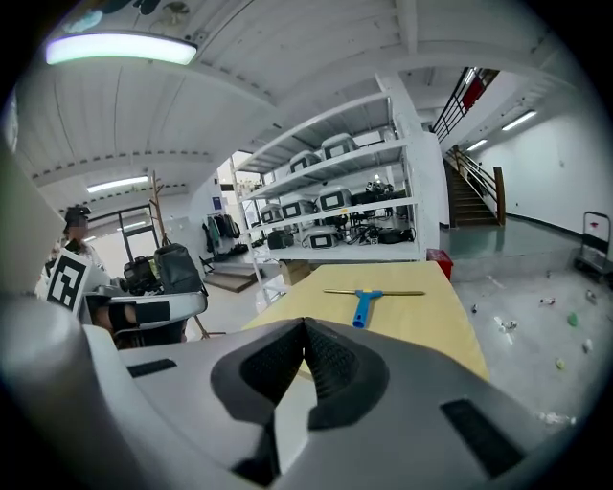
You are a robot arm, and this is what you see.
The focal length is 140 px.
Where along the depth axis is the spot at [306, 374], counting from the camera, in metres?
approx. 0.24 m
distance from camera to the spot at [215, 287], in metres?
approx. 2.80 m
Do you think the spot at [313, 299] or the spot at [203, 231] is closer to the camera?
the spot at [313, 299]
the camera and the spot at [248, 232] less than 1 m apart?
no
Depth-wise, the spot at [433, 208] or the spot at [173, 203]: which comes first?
the spot at [433, 208]
